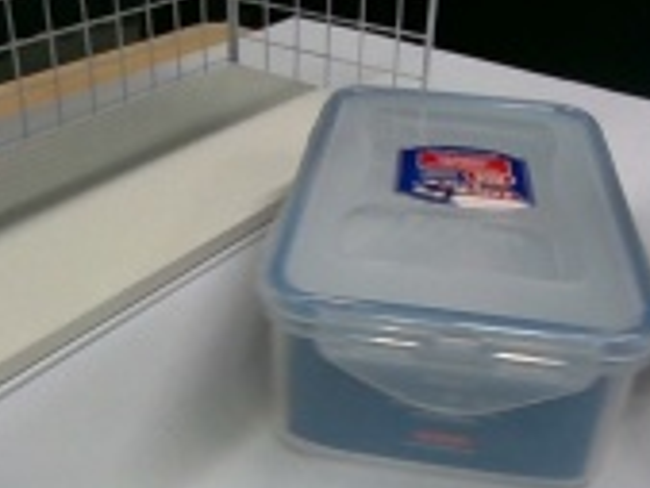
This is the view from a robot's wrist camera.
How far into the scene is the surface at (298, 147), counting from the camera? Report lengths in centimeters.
47.7 cm
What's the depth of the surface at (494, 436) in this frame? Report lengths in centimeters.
27.2 cm
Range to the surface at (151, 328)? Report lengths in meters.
0.345 m
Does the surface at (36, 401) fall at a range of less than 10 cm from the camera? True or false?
False
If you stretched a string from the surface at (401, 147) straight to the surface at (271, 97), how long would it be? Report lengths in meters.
0.204 m
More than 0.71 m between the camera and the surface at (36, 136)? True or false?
False
